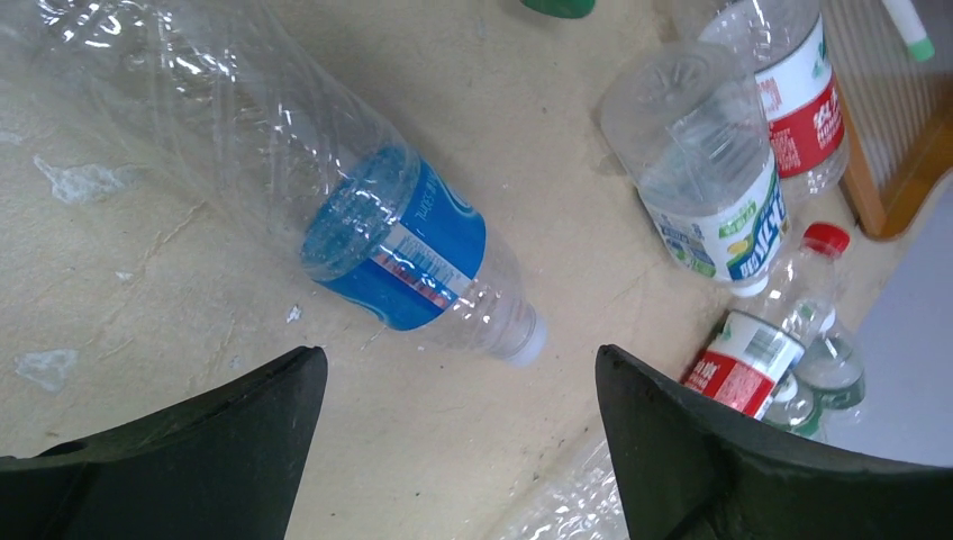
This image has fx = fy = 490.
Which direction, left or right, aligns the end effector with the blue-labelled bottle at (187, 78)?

The side of the gripper that the blue-labelled bottle at (187, 78) is on is the left.

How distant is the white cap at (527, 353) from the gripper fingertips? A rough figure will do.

From the end effector fingertips to the white cap at (527, 353) it is 9 cm.

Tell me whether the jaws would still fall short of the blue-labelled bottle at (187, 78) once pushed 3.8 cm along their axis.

yes

